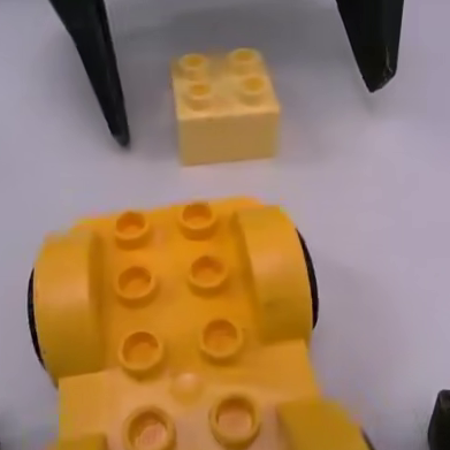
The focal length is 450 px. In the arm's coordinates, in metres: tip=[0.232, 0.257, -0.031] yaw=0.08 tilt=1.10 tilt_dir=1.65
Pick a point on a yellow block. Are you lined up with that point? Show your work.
Yellow block: at (174, 317)
Spot straight below the gripper: (210, 419)
Offset right in the picture ≈ -0.007 m
Offset up in the picture ≈ 0.018 m
Picture right, in the arm's axes = (cos(yaw), sin(yaw)) = (cos(0.08), sin(0.08)) = (0.997, 0.080)
Picture up, in the arm's axes = (-sin(yaw), cos(yaw)) = (-0.080, 0.997)
Move = offset right × picture right + offset up × picture up = -0.007 × (0.997, 0.080) + 0.018 × (-0.080, 0.997) = (-0.008, 0.017) m
Target = tip + move = (0.232, 0.257) + (-0.008, 0.017) = (0.224, 0.274) m
Distance to move = √((-0.008)² + 0.017²) = 0.019 m
Lined up (within 0.02 m)? 0.019 < 0.02, so yes
